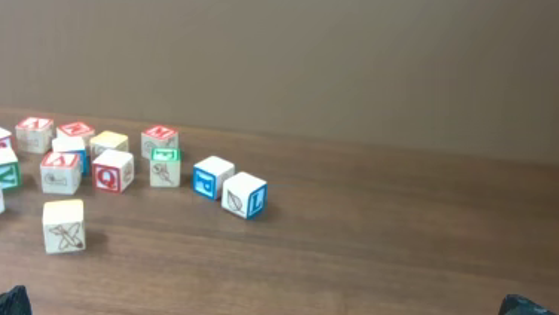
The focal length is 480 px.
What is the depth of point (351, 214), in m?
0.48
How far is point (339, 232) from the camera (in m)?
0.45
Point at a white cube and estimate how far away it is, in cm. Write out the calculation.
Location: (64, 226)
Edges: (61, 200), (65, 251)
Apparent span = sqrt((65 - 61)^2 + (251 - 200)^2) = 51 px
Actual span: about 4.1 cm
Distance = focal length * actual span / apparent span = 480 * 4.1 / 51 = 38.6 cm
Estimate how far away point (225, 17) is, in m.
0.58
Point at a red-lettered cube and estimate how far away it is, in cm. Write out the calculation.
Location: (113, 165)
Edges: (112, 150), (112, 192)
Apparent span = 192 - 150 = 42 px
Actual span: about 4.1 cm
Distance = focal length * actual span / apparent span = 480 * 4.1 / 42 = 46.9 cm
